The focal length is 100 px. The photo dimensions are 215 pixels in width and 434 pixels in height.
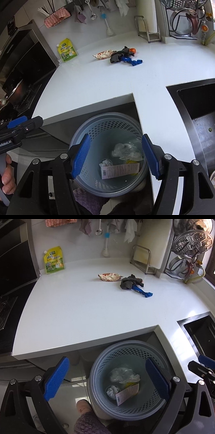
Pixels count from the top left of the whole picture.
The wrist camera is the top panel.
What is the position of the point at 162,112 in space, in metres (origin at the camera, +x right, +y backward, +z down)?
(0.122, -0.201, 0.010)

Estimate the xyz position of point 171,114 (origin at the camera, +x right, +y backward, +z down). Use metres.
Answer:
(0.140, -0.190, 0.014)

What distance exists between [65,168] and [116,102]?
24.4 centimetres

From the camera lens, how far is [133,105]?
308 mm

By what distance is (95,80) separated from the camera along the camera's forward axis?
1.199 feet

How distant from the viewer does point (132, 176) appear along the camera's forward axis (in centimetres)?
37.3

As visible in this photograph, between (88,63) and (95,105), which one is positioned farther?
(88,63)

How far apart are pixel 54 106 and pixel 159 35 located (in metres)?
0.63

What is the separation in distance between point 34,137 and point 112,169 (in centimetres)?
57.0

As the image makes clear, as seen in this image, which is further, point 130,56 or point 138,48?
point 138,48

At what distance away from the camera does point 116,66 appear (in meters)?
0.38

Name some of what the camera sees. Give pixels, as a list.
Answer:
- black sink (214, 119)

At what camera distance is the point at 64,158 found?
2.85 inches

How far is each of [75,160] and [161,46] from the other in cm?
55.0

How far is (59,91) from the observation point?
424 millimetres

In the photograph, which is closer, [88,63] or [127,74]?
[127,74]

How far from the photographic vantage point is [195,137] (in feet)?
0.46

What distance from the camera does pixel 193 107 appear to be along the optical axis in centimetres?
26.7
